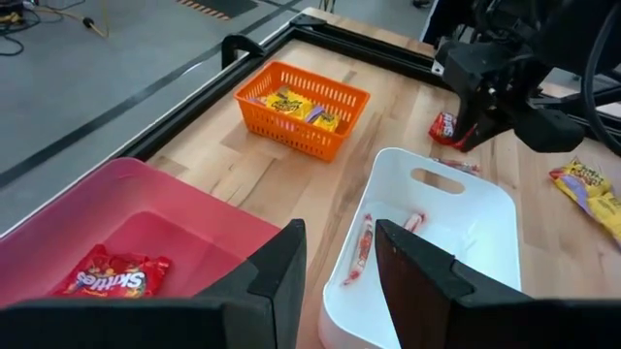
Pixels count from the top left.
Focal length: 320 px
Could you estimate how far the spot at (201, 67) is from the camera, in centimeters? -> In this image, the depth of the spot at (201, 67) is roughly 207.0 cm.
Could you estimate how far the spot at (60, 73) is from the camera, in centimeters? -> In this image, the depth of the spot at (60, 73) is roughly 182.7 cm.
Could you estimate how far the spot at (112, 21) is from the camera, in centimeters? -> In this image, the depth of the spot at (112, 21) is roughly 230.2 cm.
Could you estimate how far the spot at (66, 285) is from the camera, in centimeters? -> In this image, the depth of the spot at (66, 285) is roughly 25.7 cm.
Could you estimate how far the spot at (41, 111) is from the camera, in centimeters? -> In this image, the depth of the spot at (41, 111) is roughly 160.1 cm.
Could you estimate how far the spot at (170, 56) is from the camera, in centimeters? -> In this image, the depth of the spot at (170, 56) is roughly 209.8 cm.
